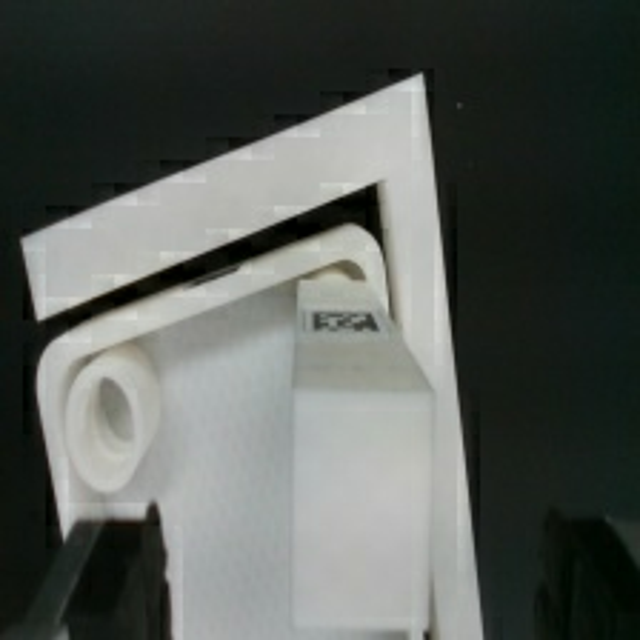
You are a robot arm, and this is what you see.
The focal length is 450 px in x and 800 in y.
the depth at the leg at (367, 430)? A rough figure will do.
10 centimeters

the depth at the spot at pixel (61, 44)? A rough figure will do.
21 centimeters

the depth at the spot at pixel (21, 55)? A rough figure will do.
21 centimeters

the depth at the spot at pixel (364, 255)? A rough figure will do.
19 centimeters

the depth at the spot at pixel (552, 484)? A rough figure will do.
23 centimeters

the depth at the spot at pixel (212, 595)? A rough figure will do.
23 centimeters

